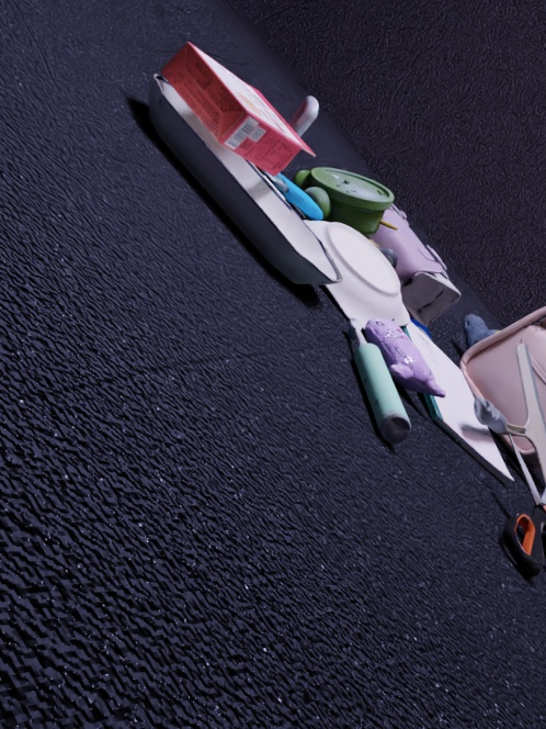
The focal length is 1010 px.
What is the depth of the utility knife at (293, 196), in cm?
111.9
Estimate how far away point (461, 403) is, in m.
1.172
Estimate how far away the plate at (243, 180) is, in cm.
98.7
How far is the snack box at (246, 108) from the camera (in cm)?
100.5
